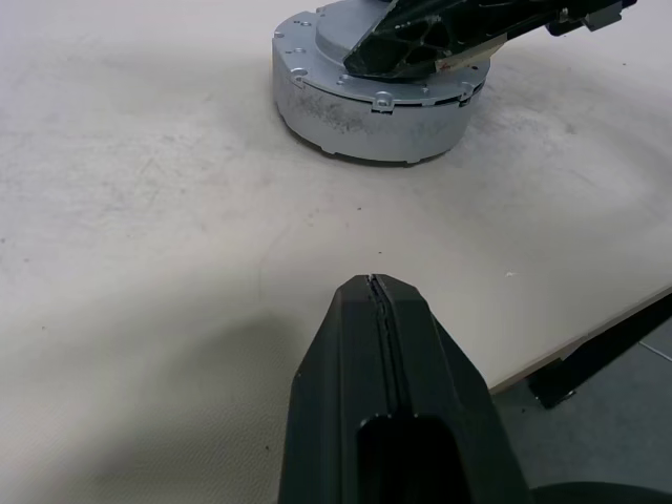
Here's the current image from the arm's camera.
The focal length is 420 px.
[request] What's the 3D distance pixel <29, 416> to pixel <308, 357>, in inches? Reply in plain English.
[reply] They're about 2.9 inches apart.
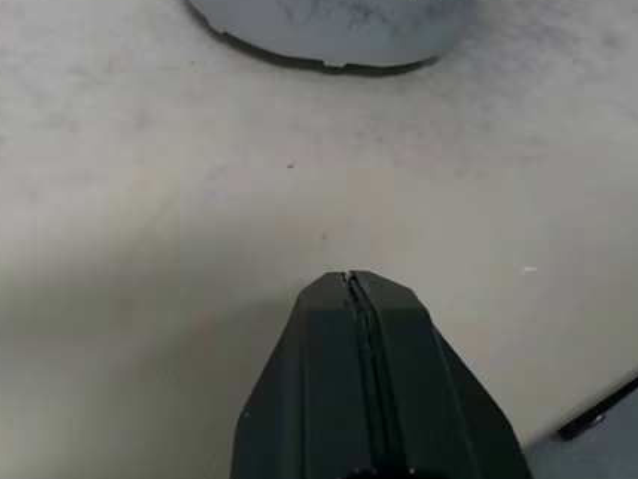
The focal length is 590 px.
[request] What's the 3D distance pixel <171, 301> to pixel <268, 150>, in inches? Reply in plain English.
[reply] They're about 1.9 inches apart.
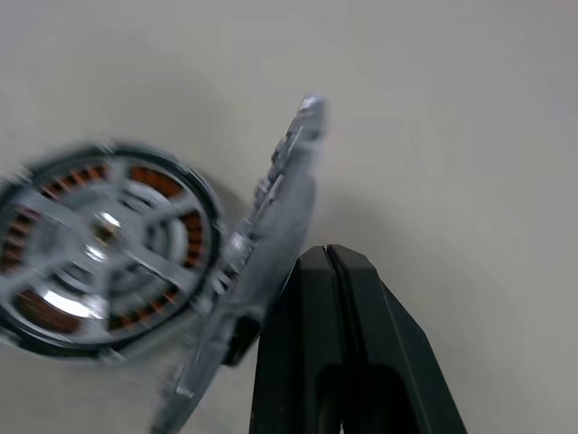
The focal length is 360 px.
[request] What's the 3D distance pixel <84, 343> to pixel <250, 270>, in inches? Reply in plain English.
[reply] They're about 3.5 inches apart.
